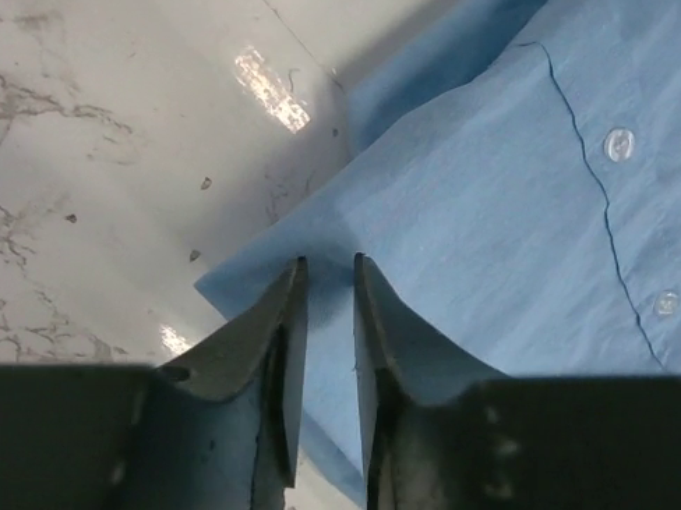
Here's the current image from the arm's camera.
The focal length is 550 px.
If the image centre were the origin and the x-axis pointed left, would the button near [620, 141]'s x value be positive or negative?
(a) negative
(b) positive
a
Is nudging the button near [620, 141] to the right in the camera frame the way to close the gap between it and the gripper?
(a) no
(b) yes
a
